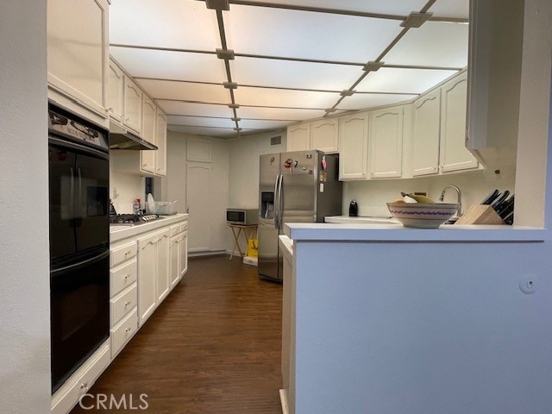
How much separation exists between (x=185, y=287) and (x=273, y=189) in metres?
1.74

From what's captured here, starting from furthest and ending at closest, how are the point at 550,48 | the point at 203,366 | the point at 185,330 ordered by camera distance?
the point at 185,330, the point at 203,366, the point at 550,48

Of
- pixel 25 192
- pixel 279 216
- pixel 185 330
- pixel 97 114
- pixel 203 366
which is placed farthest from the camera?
pixel 279 216

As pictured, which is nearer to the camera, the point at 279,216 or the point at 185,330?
the point at 185,330

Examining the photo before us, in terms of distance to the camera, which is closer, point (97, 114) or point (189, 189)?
point (97, 114)

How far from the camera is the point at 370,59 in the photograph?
2191 mm

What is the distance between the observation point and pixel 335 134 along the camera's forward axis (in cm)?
374

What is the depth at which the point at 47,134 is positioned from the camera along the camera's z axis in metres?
0.82

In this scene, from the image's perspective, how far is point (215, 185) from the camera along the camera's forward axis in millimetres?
5238

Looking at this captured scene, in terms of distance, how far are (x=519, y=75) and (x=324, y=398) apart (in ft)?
4.59

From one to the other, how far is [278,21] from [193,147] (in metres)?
3.59

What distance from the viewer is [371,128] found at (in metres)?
3.42

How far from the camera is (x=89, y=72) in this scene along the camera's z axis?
4.71 ft

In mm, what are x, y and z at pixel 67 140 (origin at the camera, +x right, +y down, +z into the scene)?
(-937, -301, 1207)

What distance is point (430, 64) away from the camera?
2248 mm

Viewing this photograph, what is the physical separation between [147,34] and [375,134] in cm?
265

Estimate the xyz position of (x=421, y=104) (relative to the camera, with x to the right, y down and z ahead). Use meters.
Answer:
(1.57, -1.11, 2.90)

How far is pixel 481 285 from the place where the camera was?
825mm

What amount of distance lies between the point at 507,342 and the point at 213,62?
2.50 m

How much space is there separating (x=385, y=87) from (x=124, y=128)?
2512mm

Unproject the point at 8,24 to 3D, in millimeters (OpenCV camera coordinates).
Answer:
(-664, -452, 665)

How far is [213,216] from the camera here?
204 inches
